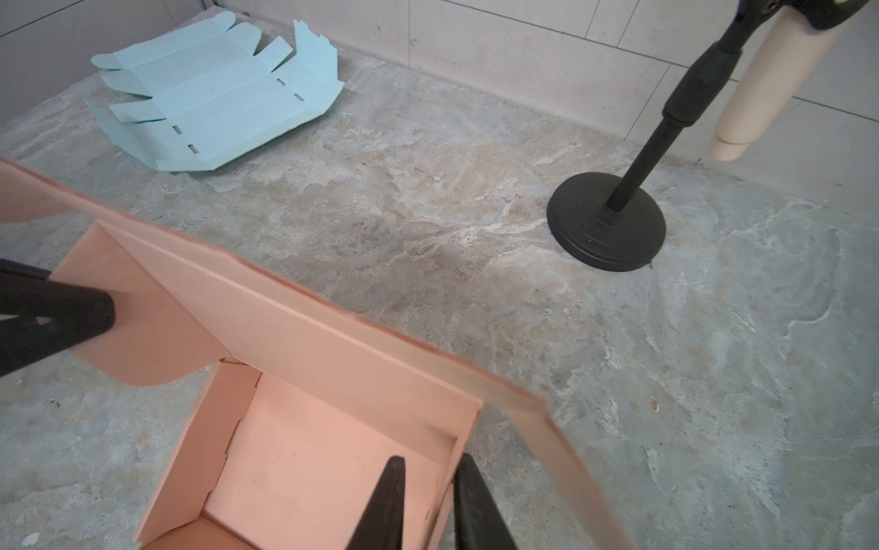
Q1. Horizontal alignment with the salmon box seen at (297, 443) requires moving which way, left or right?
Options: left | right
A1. left

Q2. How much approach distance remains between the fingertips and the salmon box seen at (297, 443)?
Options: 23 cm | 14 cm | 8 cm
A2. 8 cm

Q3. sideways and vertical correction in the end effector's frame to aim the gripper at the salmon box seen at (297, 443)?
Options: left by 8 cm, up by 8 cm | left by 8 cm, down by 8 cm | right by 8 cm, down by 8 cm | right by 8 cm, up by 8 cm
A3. left by 8 cm, down by 8 cm

